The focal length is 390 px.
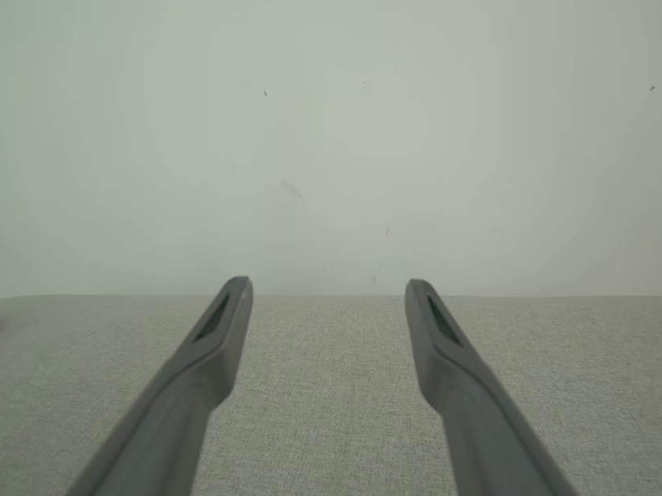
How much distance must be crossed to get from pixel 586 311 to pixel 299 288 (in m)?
0.478

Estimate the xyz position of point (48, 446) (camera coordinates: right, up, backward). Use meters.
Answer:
(-0.194, -0.137, -0.269)

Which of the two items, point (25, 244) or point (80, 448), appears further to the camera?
point (25, 244)

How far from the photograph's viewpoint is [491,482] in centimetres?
6.3

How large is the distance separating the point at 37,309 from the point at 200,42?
45.9 cm

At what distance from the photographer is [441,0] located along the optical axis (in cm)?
53.2

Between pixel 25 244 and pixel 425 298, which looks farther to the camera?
pixel 25 244

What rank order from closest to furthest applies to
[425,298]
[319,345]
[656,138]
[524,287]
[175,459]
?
[175,459]
[425,298]
[319,345]
[656,138]
[524,287]

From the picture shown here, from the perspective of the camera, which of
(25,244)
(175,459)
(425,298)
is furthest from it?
(25,244)

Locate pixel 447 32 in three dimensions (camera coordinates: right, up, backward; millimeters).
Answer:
(167, 309, -545)

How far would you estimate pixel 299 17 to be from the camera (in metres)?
0.574

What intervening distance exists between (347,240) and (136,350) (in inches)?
15.80

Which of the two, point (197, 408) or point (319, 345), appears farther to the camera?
point (319, 345)

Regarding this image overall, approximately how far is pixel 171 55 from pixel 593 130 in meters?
0.668

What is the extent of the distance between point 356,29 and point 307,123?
6.13 inches

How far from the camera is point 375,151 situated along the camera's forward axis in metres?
0.626

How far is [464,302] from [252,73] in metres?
0.475

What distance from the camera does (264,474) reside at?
23.5cm

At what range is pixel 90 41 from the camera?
2.123ft

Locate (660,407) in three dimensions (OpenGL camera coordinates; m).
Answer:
(0.218, -0.106, -0.255)

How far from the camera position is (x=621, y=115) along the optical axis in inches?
21.30

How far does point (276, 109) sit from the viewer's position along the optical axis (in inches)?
24.86

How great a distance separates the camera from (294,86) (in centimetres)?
61.3
